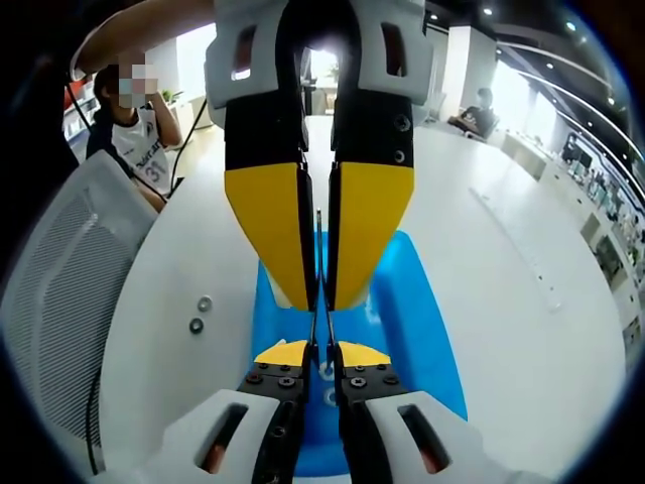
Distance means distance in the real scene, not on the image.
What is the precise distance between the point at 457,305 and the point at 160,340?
29.5 centimetres

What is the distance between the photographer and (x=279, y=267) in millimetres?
63

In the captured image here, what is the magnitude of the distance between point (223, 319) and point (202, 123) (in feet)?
13.946

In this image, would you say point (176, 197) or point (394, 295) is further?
point (176, 197)

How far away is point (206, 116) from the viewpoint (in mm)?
2913

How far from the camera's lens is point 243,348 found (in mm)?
152

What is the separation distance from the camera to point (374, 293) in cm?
19.0

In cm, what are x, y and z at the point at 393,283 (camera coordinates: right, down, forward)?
(6.3, 3.4, 18.7)

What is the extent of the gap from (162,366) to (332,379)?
0.150 metres

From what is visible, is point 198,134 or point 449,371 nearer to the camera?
point 449,371

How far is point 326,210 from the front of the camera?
0.274 m

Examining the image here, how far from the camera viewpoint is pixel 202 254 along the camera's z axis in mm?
216

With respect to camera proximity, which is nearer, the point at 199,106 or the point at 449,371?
the point at 449,371

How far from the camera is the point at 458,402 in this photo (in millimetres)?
82

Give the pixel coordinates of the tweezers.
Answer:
(319, 253)

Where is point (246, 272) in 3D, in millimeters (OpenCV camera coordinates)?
(-79, 26, 203)

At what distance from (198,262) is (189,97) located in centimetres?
425.5

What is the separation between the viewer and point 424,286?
140 millimetres
